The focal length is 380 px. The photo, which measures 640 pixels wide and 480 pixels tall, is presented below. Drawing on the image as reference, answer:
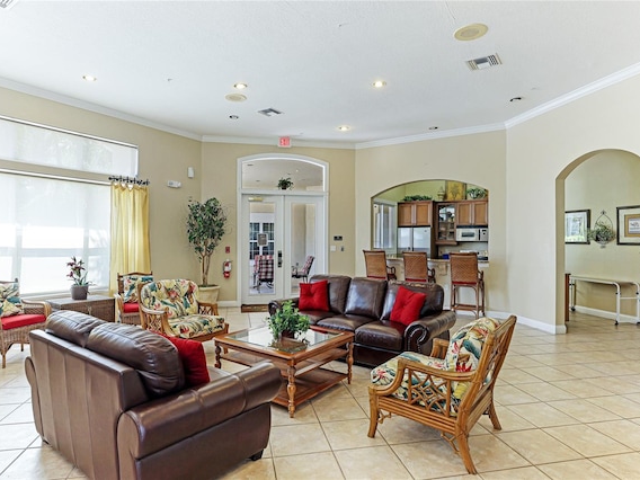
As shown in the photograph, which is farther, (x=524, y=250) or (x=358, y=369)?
(x=524, y=250)

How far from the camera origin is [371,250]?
7.40 metres

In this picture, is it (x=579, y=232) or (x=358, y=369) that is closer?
(x=358, y=369)

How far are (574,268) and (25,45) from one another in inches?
359

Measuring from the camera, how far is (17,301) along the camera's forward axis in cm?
438

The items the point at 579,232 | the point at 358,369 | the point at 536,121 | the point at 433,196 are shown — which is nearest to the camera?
the point at 358,369

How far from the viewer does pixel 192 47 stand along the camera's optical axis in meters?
3.89

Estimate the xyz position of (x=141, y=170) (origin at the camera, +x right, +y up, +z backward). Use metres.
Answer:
(-3.00, 1.16, -6.32)

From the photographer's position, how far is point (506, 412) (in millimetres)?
3082

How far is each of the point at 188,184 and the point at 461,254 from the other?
201 inches

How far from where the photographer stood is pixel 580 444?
2621mm

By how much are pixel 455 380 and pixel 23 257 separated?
5.55 metres

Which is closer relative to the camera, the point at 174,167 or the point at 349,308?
the point at 349,308

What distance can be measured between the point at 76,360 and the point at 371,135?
252 inches

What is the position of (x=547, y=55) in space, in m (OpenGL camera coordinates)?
(2.44, 1.98, -4.11)

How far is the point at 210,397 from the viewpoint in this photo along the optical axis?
1.97 metres

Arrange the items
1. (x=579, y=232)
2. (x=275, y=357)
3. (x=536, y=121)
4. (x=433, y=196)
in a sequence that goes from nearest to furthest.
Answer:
(x=275, y=357) → (x=536, y=121) → (x=579, y=232) → (x=433, y=196)

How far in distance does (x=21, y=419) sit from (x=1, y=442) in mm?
331

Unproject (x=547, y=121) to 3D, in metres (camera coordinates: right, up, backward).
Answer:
(3.40, 1.78, -5.73)

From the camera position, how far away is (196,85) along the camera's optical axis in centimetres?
487

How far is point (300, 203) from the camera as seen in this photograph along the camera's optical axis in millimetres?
7967

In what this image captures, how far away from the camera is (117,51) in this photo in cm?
395

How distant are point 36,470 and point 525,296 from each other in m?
6.42
